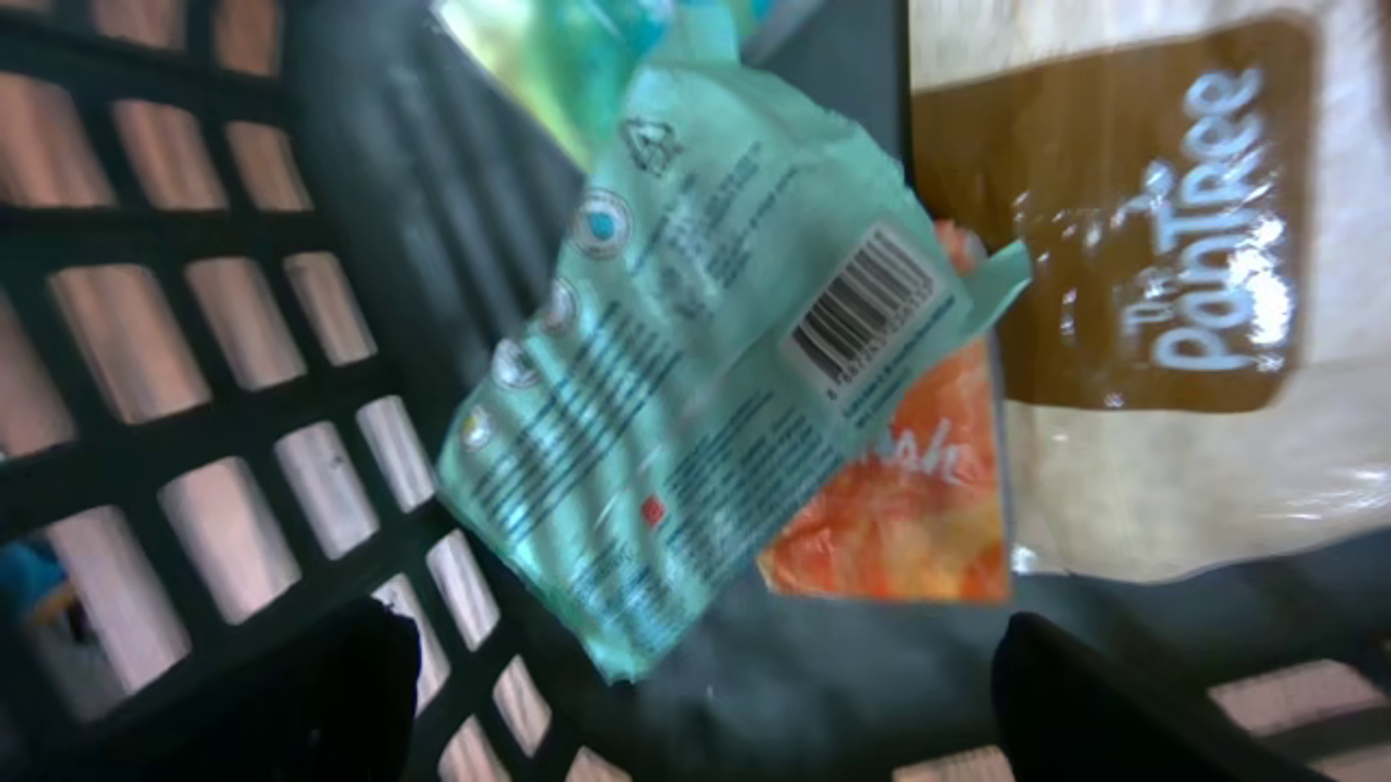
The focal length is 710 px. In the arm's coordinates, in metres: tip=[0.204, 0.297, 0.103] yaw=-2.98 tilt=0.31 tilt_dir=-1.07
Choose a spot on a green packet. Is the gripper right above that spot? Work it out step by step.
Green packet: at (761, 303)
Going straight down, the gripper lands at: (716, 532)
Gap right in the picture ≈ 0.007 m
Gap up in the picture ≈ 0.044 m
Picture right, in the arm's axes = (cos(yaw), sin(yaw)) = (cos(-2.98), sin(-2.98)) = (-0.987, -0.161)
Picture up, in the arm's axes = (-sin(yaw), cos(yaw)) = (0.161, -0.987)
Move = gap right × picture right + gap up × picture up = 0.007 × (-0.987, -0.161) + 0.044 × (0.161, -0.987) = (0.000, -0.045) m
Goal = tip + move = (0.204, 0.297) + (0.000, -0.045) = (0.204, 0.252) m
Distance to move = √(0.000² + (-0.045)²) = 0.045 m
Lined up (within 0.02 m)? 0.045 ≥ 0.02, so no
